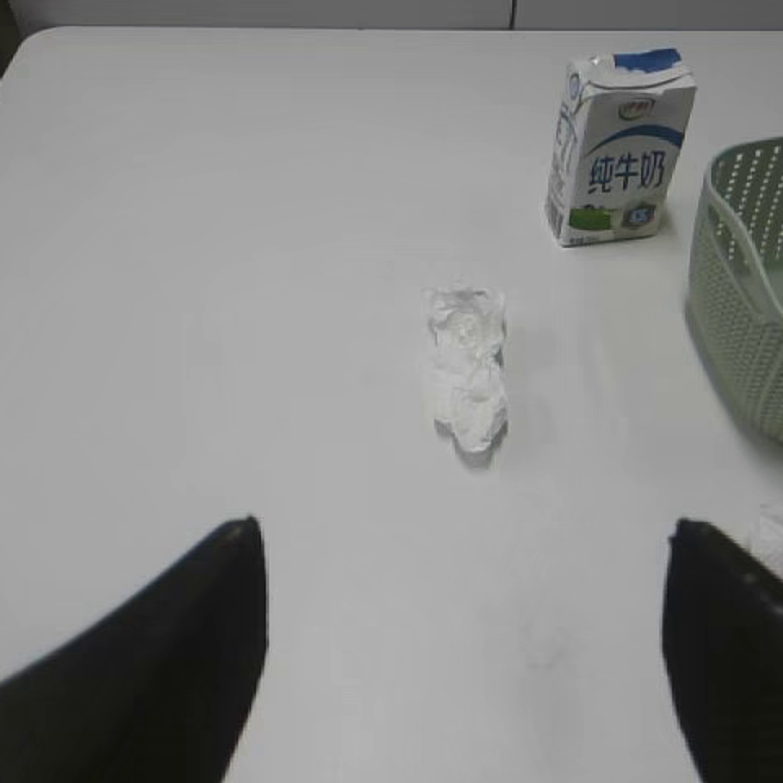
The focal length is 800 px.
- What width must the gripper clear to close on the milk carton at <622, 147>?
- 7.1 centimetres.
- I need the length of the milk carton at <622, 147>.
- 10.9 centimetres.
